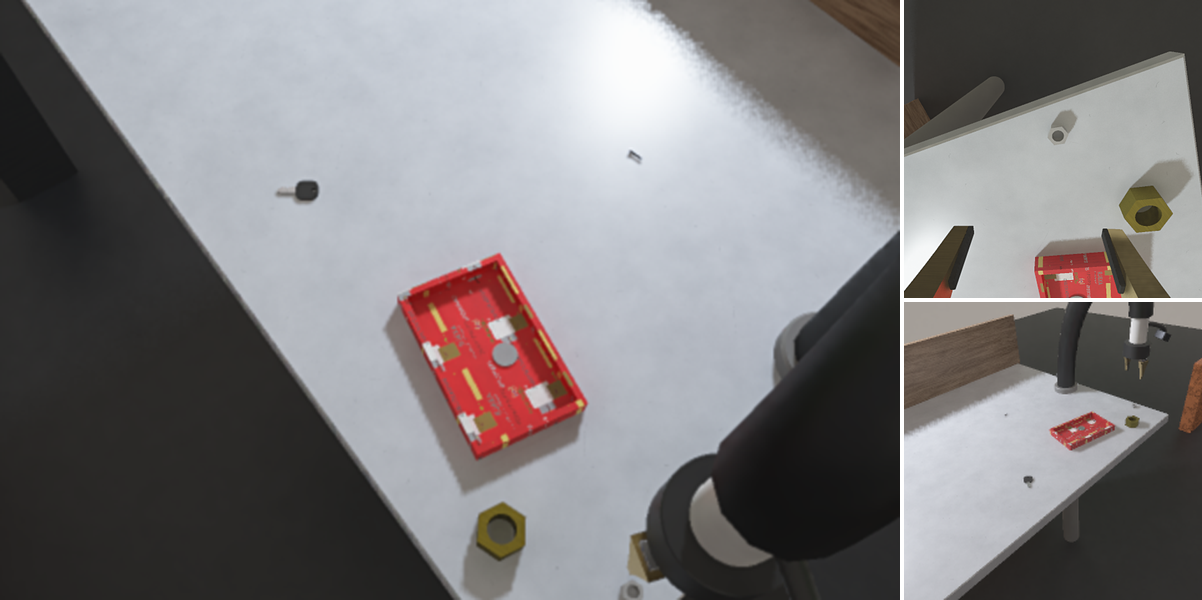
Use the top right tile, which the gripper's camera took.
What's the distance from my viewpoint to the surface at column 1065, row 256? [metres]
Approx. 0.283 metres
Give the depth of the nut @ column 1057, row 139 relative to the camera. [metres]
Approx. 0.221 metres
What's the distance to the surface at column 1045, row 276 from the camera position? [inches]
Approx. 11.7 inches
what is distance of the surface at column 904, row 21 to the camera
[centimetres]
Approx. 100.1 centimetres
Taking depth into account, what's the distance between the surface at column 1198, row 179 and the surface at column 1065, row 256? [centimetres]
Approx. 15.9 centimetres
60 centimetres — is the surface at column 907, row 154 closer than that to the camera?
Yes
